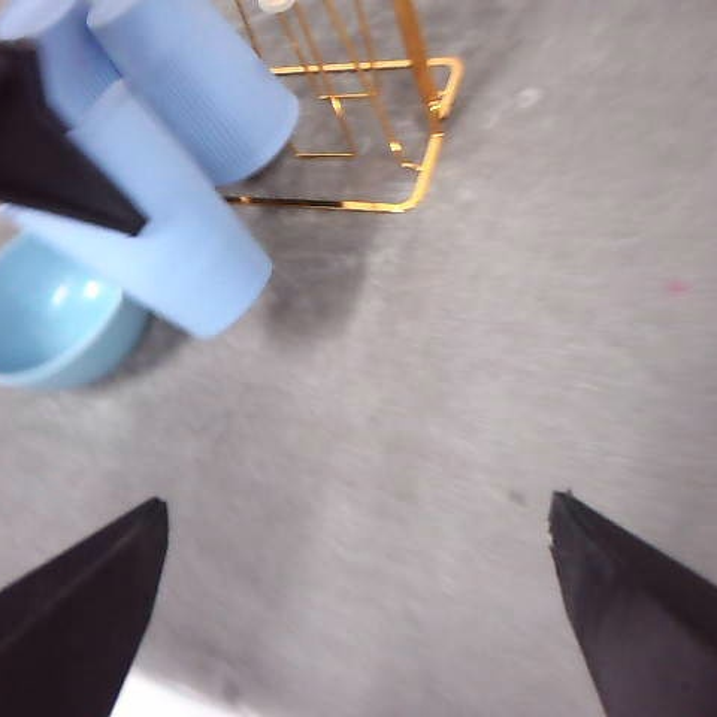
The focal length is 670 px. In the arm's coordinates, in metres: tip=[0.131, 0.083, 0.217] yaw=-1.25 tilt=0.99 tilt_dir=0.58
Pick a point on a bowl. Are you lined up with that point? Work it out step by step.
Bowl: at (42, 324)
Going straight down, the gripper lands at: (531, 672)
Error right in the picture ≈ -0.286 m
Error up in the picture ≈ 0.218 m
Picture right, in the arm's axes = (cos(yaw), sin(yaw)) = (cos(-1.25), sin(-1.25)) = (0.315, -0.949)
Picture up, in the arm's axes = (-sin(yaw), cos(yaw)) = (0.949, 0.315)
Move = error right × picture right + error up × picture up = -0.286 × (0.315, -0.949) + 0.218 × (0.949, 0.315) = (0.117, 0.340) m
New position = tip + move = (0.131, 0.083) + (0.117, 0.340) = (0.248, 0.423) m
Length of the move = √(0.117² + 0.340²) = 0.360 m
Lined up (within 0.02 m)? 0.360 ≥ 0.02, so no
